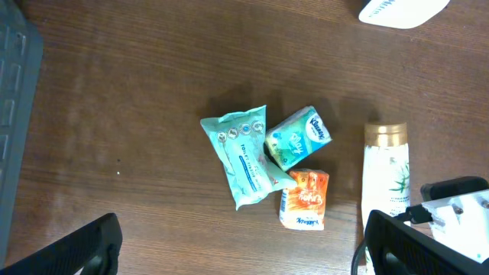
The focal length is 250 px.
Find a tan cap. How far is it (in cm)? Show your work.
Position in the image: (384, 136)
Edge pixels: (385, 125), (386, 146)
Apparent span = √((386 - 385)² + (146 - 125)²) = 21 px
Real span ≈ 2.7 cm
Depth = focal length · real span / apparent span = 250 · 2.7 / 21 = 32.1 cm
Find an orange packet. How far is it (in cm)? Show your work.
Position in the image: (302, 205)
Edge pixels: (300, 229), (306, 170)
Apparent span = √((306 - 300)² + (229 - 170)²) = 59 px
Real span ≈ 7.8 cm
Depth = focal length · real span / apparent span = 250 · 7.8 / 59 = 33.1 cm
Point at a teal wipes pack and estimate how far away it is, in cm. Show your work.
Position in the image: (234, 131)
Edge pixels: (232, 113), (265, 197)
Apparent span = √((265 - 232)² + (197 - 113)²) = 90 px
Real span ≈ 10.9 cm
Depth = focal length · real span / apparent span = 250 · 10.9 / 90 = 30.3 cm
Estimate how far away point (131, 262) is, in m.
0.32
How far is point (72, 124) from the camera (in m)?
0.30
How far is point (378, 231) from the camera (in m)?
0.09
